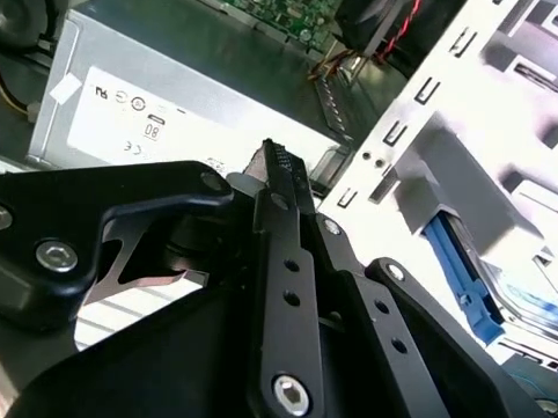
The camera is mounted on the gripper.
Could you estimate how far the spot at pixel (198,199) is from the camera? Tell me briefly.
That's 4.1 inches.
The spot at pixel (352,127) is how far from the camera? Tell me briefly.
That's 9.7 inches.
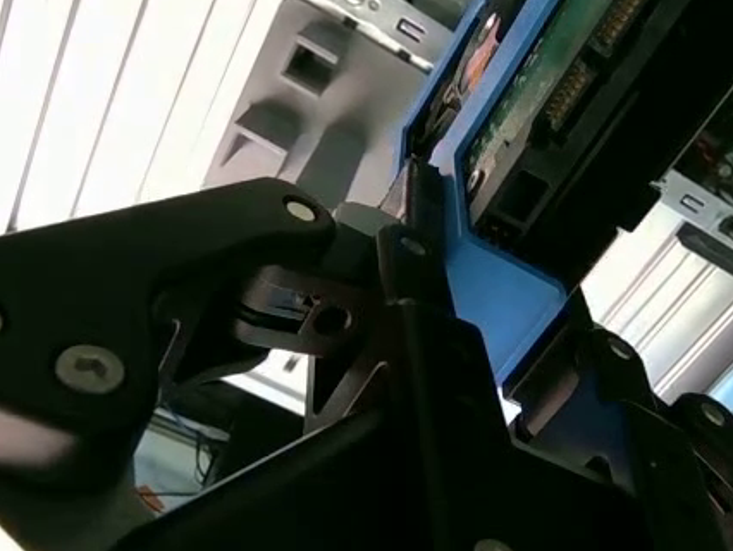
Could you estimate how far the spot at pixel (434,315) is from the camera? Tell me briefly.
That's 3.8 inches.
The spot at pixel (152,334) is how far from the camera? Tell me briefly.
That's 3.1 inches.
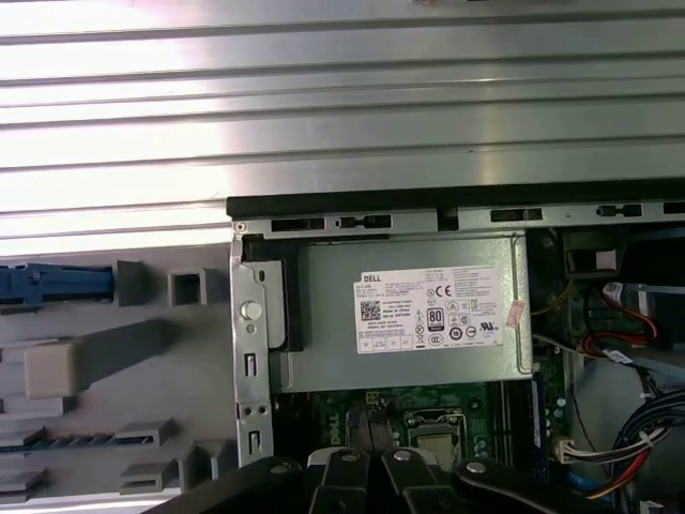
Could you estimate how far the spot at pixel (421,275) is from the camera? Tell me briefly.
That's 8.7 inches.
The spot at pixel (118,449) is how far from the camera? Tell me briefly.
That's 14.2 inches.
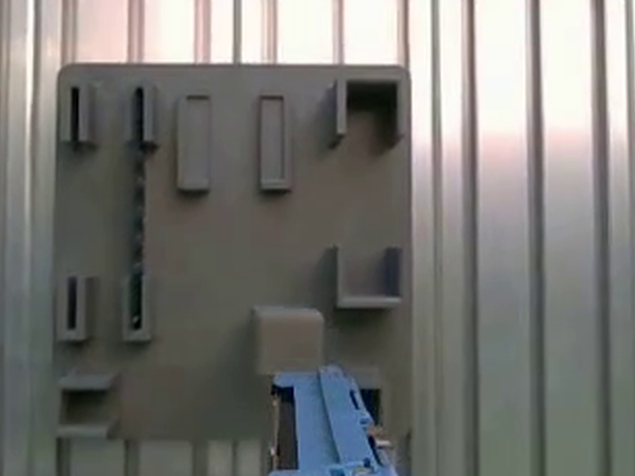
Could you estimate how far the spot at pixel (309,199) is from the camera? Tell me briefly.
That's 18.6 inches.
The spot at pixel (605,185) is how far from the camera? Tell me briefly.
That's 19.5 inches.
